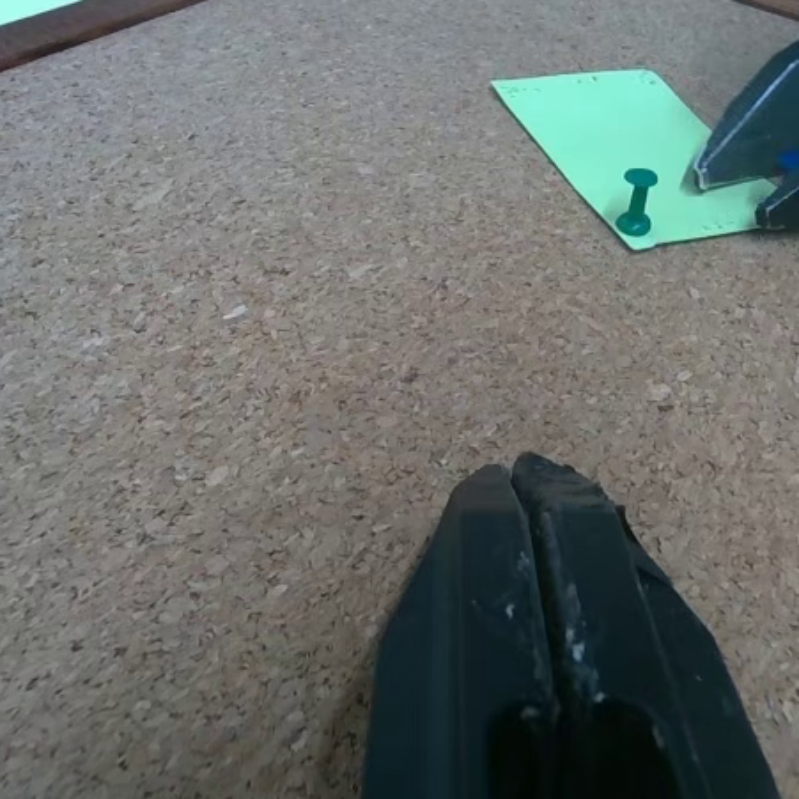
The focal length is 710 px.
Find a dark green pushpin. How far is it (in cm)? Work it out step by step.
Position in the image: (633, 224)
Opposite edges: (632, 236), (642, 170)
Size in pixels = √((642 − 632)² + (236 − 170)²) = 67 px
True size ≈ 1.4 cm
Distance = focal length × true size ÷ size in pixels = 710 × 1.4 ÷ 67 = 14.8 cm
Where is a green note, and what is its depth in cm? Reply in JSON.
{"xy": [603, 126], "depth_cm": 18.0}
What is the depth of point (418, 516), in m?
0.104
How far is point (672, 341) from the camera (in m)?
0.132
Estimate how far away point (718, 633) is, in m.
0.096
